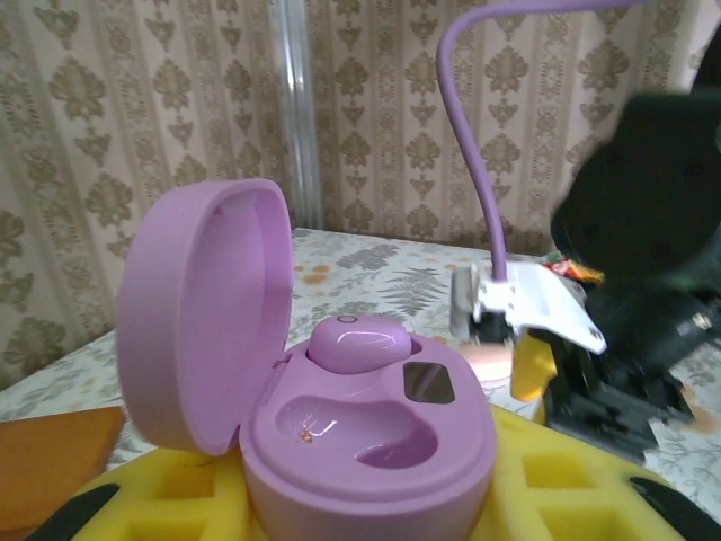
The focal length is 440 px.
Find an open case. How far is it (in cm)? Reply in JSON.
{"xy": [372, 445], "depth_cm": 6.8}
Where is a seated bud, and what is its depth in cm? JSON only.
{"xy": [355, 339], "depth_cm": 8.6}
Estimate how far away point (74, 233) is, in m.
0.537
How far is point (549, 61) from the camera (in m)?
0.677
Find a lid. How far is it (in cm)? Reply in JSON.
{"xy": [204, 317], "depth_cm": 7.3}
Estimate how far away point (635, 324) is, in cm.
22.1
